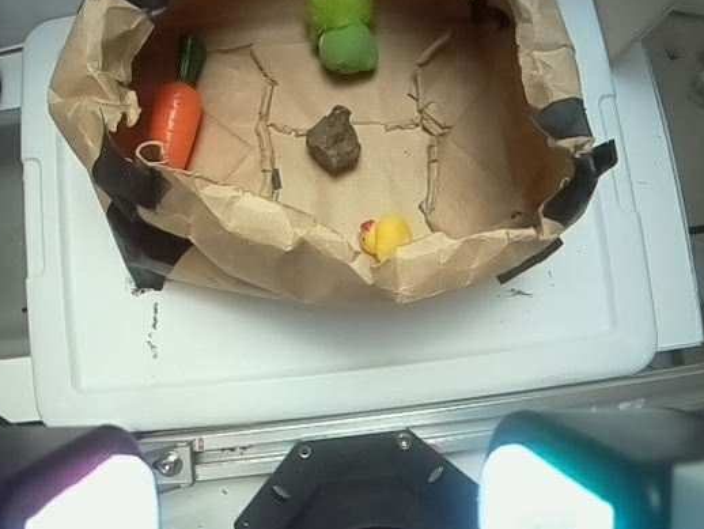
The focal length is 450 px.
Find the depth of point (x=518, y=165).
I'd estimate 11.7 inches.
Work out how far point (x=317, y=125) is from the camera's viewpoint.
Approximately 11.7 inches.
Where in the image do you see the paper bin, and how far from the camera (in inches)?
(x=231, y=227), 7.3 inches
